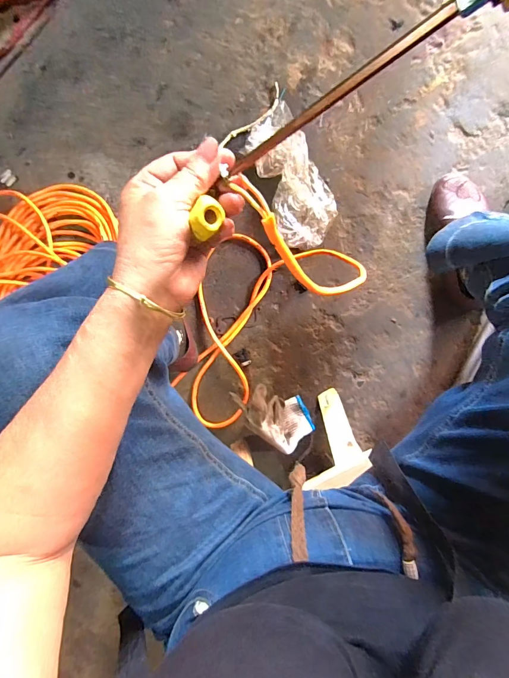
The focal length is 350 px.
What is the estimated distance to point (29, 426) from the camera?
219 mm

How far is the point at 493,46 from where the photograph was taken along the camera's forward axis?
1.874ft

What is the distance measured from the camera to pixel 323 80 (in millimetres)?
628

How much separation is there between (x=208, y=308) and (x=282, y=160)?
1.013 ft

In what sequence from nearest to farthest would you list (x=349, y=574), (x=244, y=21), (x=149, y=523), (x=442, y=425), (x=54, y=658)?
(x=54, y=658), (x=349, y=574), (x=149, y=523), (x=442, y=425), (x=244, y=21)

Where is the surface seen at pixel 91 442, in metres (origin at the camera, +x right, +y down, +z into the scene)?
(-0.107, 0.068, 0.227)

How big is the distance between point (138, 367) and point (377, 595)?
0.774 ft

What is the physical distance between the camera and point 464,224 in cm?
45.5

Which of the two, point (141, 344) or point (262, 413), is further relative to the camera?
point (262, 413)

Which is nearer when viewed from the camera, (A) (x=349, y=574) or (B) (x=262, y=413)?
(A) (x=349, y=574)

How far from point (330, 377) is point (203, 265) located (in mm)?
486

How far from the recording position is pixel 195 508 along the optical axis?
334 mm

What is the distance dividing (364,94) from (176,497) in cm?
70.1

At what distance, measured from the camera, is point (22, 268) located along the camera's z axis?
2.336ft

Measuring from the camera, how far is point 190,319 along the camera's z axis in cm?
70.0

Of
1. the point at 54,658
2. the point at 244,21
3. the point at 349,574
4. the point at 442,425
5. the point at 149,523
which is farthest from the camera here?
the point at 244,21

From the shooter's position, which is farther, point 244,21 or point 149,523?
point 244,21

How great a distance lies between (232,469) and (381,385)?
1.341ft

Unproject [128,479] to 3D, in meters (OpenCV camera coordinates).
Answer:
(-0.105, 0.118, 0.289)

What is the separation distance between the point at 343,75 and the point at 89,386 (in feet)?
2.291

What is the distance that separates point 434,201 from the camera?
24.08 inches

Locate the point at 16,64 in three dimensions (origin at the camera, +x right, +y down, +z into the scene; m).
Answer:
(-0.460, -0.532, 0.669)

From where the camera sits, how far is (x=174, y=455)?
12.98 inches
